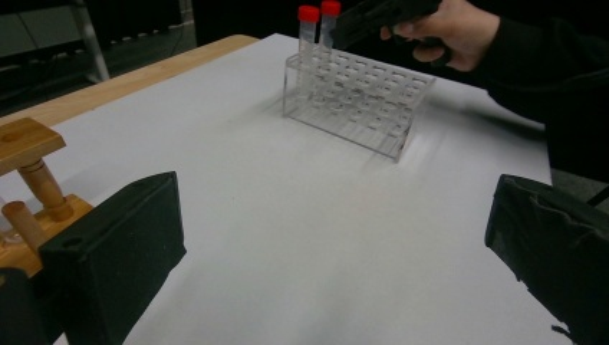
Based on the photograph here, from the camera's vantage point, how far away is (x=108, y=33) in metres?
1.968

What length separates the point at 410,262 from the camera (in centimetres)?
24.4

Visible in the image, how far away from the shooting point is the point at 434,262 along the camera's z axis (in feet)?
0.807

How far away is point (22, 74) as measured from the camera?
63.68 inches

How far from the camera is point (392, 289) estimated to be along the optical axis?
0.224 metres

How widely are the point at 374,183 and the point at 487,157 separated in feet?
0.527

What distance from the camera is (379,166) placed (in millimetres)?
336

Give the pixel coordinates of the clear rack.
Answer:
(359,92)

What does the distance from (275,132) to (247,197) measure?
110 millimetres

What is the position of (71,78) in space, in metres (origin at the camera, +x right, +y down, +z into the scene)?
(-1.229, -0.497, 1.632)

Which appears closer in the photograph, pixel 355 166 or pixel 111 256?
pixel 111 256

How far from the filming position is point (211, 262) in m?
0.227

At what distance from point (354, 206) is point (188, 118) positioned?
0.732ft

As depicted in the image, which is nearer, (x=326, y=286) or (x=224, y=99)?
(x=326, y=286)

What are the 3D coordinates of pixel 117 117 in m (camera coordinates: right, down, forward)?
(-0.217, -0.064, 0.360)

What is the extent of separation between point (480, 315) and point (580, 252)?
188 mm

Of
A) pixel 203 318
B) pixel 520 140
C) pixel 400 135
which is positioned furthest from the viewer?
pixel 520 140

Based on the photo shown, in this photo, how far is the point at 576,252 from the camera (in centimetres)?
6.2
